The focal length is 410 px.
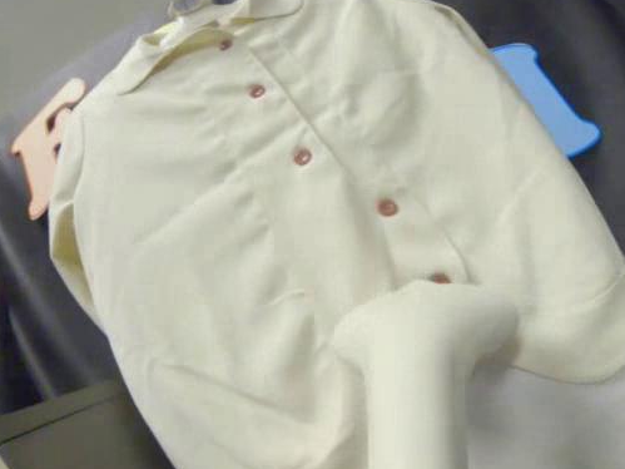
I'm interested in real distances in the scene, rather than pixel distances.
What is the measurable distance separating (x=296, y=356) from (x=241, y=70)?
1.001ft

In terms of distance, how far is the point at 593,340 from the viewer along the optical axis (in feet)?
0.729

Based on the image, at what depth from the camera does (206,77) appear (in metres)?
0.379

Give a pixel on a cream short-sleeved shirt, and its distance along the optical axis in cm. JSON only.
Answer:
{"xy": [289, 240], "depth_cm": 30.4}

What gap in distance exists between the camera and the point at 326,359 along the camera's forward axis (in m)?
0.272

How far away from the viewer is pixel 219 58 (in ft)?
1.263

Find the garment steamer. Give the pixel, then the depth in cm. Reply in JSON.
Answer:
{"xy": [421, 453], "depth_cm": 10.8}

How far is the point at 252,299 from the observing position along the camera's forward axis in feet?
0.972

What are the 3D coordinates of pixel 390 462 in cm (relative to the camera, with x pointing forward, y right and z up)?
(11.0, 2.2, -8.2)

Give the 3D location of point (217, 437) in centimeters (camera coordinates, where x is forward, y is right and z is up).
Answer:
(26.6, -8.0, -16.3)

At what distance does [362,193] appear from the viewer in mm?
304

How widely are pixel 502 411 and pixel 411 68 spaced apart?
1.105ft

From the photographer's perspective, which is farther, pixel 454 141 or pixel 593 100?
pixel 593 100

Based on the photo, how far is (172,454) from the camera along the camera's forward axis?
0.268 metres

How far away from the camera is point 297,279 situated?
0.965ft

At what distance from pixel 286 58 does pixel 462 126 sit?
189 millimetres

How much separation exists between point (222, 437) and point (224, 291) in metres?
0.123

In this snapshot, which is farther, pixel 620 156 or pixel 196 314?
pixel 620 156

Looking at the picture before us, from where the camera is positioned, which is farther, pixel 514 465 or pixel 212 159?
pixel 212 159
